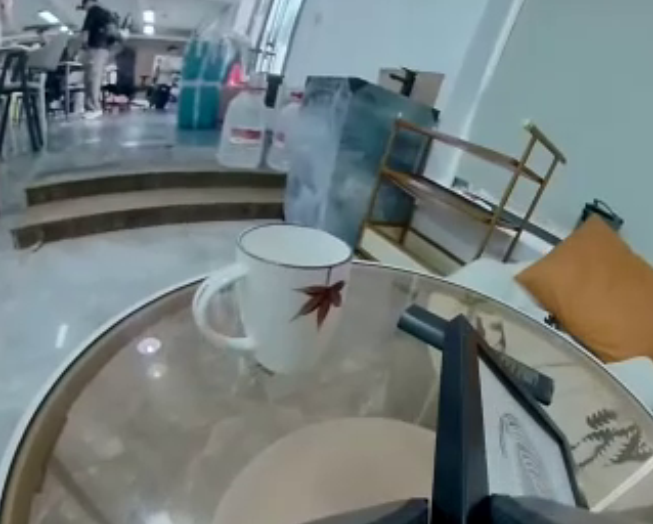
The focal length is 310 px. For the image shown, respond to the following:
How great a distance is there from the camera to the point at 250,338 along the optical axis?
221mm

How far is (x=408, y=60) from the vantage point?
1703 mm

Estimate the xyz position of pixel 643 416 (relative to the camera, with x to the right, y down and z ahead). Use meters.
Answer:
(0.365, 0.169, 0.203)

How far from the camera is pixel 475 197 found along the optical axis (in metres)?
1.58

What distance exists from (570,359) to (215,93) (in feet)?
11.97

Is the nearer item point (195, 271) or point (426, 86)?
point (195, 271)

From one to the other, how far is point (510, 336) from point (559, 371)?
0.09 metres

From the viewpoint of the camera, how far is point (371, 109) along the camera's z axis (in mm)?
1325

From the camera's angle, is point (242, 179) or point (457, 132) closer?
point (457, 132)

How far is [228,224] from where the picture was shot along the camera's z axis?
1.76 metres

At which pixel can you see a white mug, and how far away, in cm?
(285, 297), 19.6 cm

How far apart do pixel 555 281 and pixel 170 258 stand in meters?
1.44

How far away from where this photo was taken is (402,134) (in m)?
1.45

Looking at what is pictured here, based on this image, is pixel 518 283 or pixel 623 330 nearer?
pixel 623 330

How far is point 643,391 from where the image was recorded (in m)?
0.44

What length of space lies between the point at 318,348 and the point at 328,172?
1.29 m

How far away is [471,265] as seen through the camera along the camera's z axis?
0.90 m

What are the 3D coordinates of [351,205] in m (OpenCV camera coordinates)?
(0.107, -0.262, 1.501)
